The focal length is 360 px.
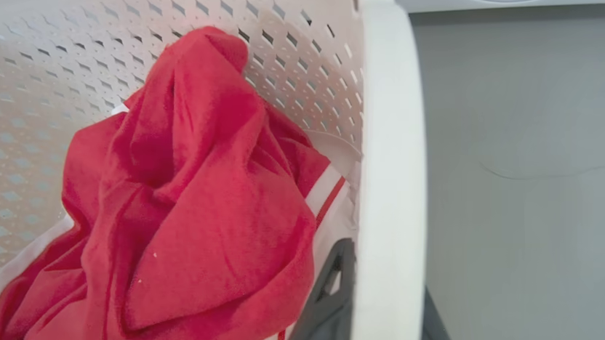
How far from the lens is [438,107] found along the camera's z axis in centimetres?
22.2

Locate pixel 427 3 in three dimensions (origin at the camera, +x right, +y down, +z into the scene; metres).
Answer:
(0.075, -0.100, 0.209)

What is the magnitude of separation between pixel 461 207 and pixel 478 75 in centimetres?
8.7

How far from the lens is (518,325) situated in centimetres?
17.6

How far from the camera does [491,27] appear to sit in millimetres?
222

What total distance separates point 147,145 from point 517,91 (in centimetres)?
20.7

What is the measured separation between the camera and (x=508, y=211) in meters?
0.192

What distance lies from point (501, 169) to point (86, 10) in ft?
0.769

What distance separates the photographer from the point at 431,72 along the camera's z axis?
0.229 meters

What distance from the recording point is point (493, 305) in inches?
7.20

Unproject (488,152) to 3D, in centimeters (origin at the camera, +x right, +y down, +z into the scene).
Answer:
(11.3, -1.1, 20.4)

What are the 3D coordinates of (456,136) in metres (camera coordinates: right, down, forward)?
(0.097, -0.021, 0.213)

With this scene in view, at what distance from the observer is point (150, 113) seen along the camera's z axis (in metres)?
0.158

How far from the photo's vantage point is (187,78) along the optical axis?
0.148m

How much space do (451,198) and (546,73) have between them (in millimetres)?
100

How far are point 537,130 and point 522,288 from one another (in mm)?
94

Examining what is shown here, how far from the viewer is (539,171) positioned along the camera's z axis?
0.191 meters

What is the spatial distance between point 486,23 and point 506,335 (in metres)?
0.196

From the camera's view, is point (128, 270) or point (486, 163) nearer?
point (128, 270)

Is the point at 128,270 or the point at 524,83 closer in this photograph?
the point at 128,270
